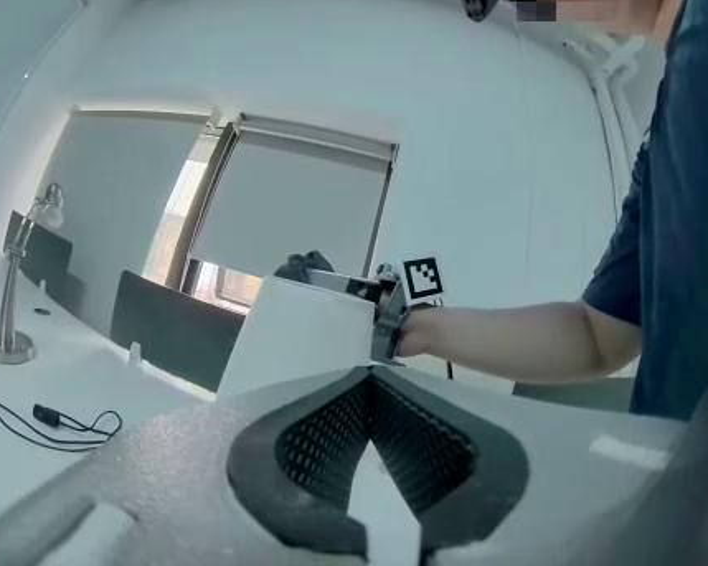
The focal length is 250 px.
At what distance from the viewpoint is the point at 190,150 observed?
2.922ft

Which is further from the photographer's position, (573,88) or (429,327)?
(573,88)

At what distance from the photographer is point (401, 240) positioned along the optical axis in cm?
75.0

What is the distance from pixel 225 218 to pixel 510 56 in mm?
1594

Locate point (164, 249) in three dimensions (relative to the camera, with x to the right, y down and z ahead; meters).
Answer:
(-0.832, -0.119, 0.956)

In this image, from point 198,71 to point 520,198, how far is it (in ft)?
4.771

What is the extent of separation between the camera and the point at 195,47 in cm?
78.3

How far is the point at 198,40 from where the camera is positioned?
30.97 inches

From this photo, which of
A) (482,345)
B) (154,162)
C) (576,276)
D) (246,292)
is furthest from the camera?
(246,292)

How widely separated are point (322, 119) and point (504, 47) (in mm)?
1075

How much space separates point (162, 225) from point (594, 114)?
221.9 centimetres

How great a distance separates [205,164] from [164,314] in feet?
2.412

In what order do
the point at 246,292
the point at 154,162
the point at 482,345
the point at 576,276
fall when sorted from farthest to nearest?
the point at 246,292 > the point at 154,162 > the point at 576,276 > the point at 482,345

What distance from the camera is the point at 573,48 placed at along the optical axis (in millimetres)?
758

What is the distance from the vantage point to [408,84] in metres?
0.782

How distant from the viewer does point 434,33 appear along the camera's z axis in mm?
805

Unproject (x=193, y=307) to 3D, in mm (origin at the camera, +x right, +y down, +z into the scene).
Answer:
(-459, 81, 667)

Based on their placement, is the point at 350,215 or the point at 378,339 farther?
the point at 350,215

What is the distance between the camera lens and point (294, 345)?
0.206m

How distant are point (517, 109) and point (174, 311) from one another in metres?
1.499

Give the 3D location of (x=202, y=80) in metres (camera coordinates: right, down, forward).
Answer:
(-0.674, -0.831, 0.769)

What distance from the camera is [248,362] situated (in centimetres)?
20.5
